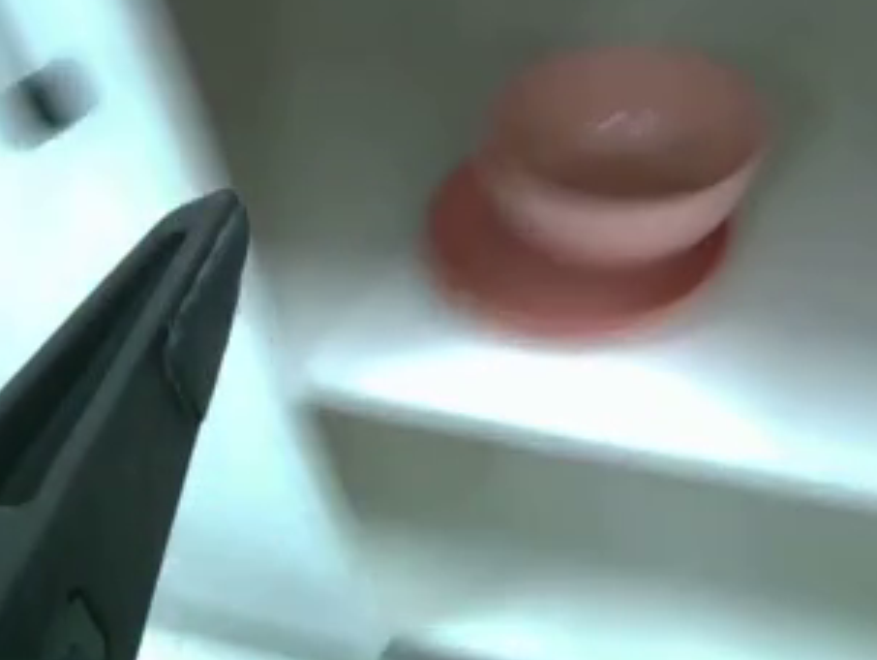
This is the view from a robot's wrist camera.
Prompt: Suppose the fingers open to 0.2 m. Is the pink bowl near (x=625, y=126) narrow enough to slip between them?
Response: yes

Prompt: How must the pink bowl near (x=625, y=126) translate in the camera frame (left/right, up/down, forward/back) to arrive where the small reddish plate near (x=529, y=292) is? [m] No need to be exact.
Response: left by 0.05 m, down by 0.09 m, back by 0.05 m

